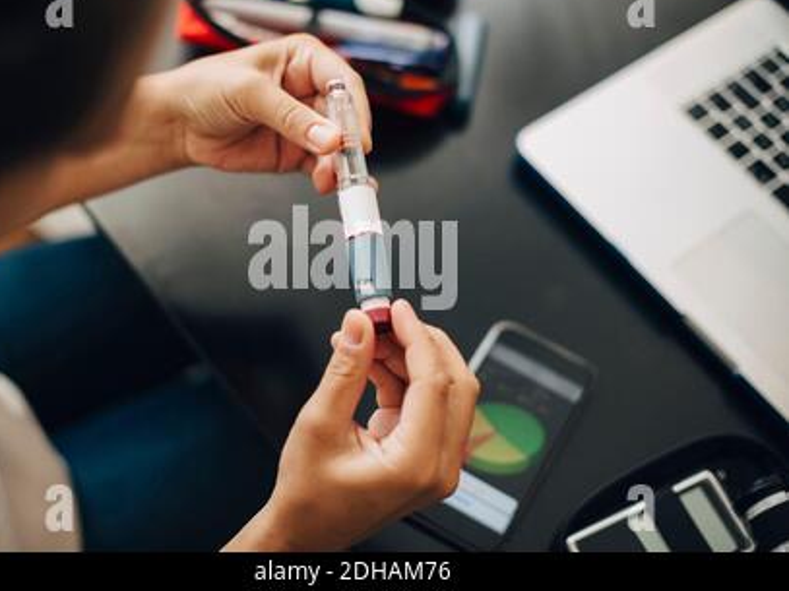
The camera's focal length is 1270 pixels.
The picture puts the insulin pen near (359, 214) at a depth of 697 millimeters.
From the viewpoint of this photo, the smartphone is 735 millimeters away.
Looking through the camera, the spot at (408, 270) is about 777 millimeters away.
